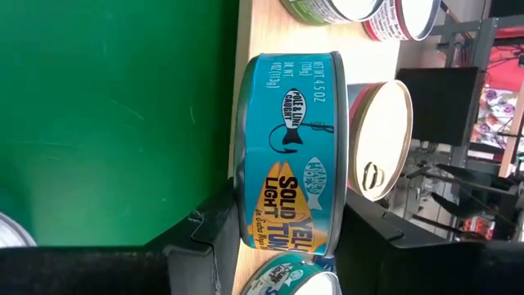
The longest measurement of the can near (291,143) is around 6.9 cm.
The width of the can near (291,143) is 3.5 cm.
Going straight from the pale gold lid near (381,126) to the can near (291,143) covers 12.4 cm.
